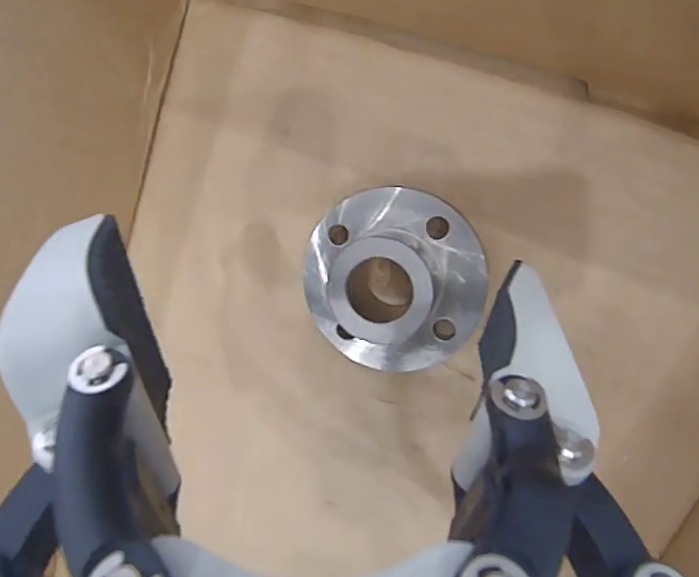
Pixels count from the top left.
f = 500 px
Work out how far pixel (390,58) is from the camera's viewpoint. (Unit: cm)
14.3 cm
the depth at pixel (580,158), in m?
0.134 m
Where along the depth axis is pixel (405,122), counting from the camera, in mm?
145 mm
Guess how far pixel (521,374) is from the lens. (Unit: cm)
9.6 cm
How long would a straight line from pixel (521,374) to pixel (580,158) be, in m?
0.069 m
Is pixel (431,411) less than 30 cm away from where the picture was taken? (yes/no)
Yes
